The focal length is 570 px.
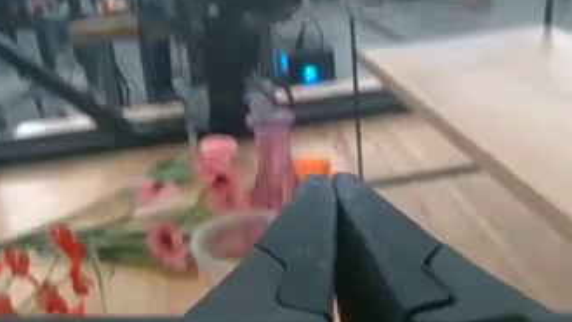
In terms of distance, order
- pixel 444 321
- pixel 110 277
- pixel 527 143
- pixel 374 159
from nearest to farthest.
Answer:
pixel 444 321
pixel 527 143
pixel 110 277
pixel 374 159

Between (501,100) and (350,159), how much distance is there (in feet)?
1.00

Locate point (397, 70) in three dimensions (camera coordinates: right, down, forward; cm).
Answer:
(8.7, -7.1, 43.8)

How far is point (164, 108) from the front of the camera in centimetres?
82.6

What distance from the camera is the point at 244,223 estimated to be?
0.853 feet

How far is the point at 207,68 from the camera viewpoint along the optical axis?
72.8cm

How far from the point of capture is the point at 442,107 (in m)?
0.35

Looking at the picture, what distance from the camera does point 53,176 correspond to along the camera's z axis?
2.276ft

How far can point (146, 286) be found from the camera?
468 mm

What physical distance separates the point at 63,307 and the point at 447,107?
0.31m

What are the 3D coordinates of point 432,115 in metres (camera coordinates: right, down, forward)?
(0.092, -0.029, 0.357)

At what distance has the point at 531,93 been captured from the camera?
0.36 metres

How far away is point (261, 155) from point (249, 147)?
0.32 meters

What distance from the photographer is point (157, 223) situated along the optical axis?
1.461 ft

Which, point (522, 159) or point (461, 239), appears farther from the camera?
point (461, 239)

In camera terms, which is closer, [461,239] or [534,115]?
[534,115]

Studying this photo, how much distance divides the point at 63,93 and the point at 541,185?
62.4cm

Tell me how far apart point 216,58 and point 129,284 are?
1.127 ft

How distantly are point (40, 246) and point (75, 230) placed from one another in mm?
34

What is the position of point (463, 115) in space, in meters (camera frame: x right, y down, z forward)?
(0.106, -0.027, 0.338)

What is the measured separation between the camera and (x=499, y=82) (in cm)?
38.4

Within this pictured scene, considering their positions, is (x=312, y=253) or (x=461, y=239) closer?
(x=312, y=253)

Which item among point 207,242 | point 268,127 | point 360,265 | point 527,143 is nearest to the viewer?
point 360,265
